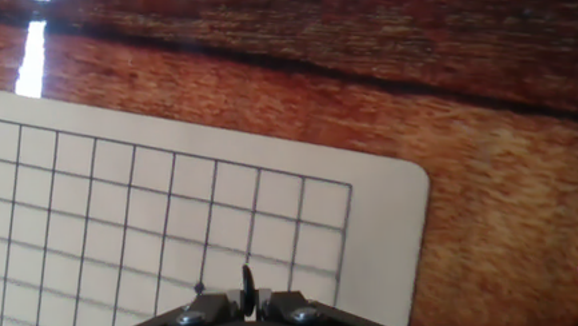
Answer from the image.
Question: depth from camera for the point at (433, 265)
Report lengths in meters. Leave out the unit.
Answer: 0.292

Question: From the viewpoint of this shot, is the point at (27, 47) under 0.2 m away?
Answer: Nope

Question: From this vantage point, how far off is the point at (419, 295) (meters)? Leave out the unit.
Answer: 0.294

